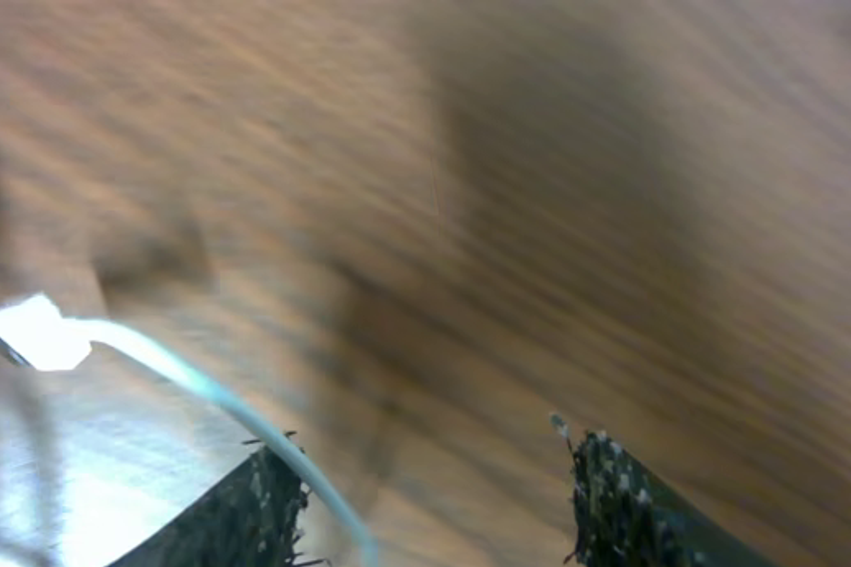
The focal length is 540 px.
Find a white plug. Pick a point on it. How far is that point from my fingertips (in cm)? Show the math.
Where the fingertips would meet: at (424, 489), depth ~ 9.5 cm
White plug: at (27, 326), depth ~ 13.4 cm
Ahead = object depth - fingertip depth = 13.4 - 9.5 = 3.9 cm
Right of the fingertips ~ -10.1 cm
Down from the fingertips ~ -2.6 cm
Distance = sqrt(ahead**2 + right**2 + down**2) = sqrt(3.9**2 + (-10.1)**2 + (-2.6)**2) = 11.1 cm
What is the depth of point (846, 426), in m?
0.194
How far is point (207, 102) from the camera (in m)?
0.150
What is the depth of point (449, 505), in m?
0.156
